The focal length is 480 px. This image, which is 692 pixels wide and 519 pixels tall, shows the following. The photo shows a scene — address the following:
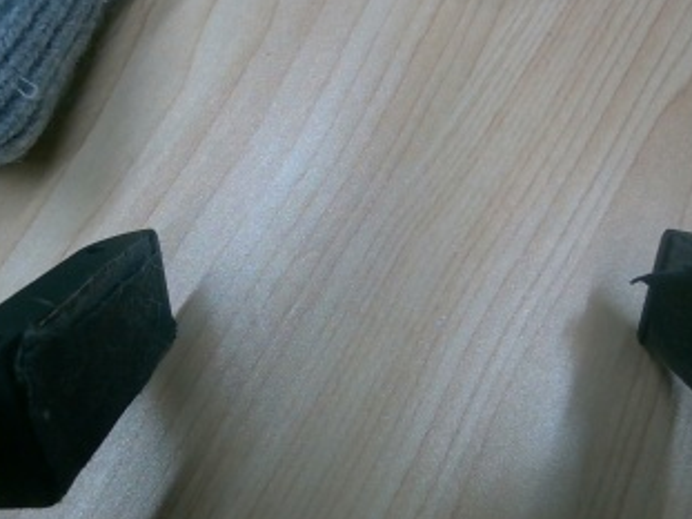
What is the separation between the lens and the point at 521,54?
0.397 feet

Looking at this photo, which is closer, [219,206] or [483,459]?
[483,459]

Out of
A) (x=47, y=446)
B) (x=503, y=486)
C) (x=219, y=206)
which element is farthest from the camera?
(x=219, y=206)

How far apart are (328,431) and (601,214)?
74mm

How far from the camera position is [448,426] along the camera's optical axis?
8.8 cm

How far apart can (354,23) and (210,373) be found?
0.310 ft

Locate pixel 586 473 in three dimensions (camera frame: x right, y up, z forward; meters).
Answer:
(0.043, -0.039, 0.084)

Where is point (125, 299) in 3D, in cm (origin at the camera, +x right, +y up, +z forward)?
(-3.2, -0.6, 7.3)

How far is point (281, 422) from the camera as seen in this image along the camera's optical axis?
9.0 centimetres

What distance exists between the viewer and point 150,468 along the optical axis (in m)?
0.088

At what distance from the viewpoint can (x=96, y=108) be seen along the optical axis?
12.0 centimetres

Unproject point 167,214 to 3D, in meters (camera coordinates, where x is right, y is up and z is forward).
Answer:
(-0.039, 0.010, 0.108)

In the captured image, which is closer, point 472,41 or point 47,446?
point 47,446

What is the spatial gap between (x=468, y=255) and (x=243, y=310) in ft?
0.157

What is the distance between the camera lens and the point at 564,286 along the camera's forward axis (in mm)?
97

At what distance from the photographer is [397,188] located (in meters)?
0.107

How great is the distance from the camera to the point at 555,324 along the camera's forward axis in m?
0.094

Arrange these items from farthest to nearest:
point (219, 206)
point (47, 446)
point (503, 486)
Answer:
1. point (219, 206)
2. point (503, 486)
3. point (47, 446)

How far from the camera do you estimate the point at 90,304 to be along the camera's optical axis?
0.215ft

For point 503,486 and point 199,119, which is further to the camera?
point 199,119

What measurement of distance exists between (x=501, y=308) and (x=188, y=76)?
0.307 feet

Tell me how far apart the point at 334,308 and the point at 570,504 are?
2.19 inches

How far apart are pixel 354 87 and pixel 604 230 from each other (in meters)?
0.067
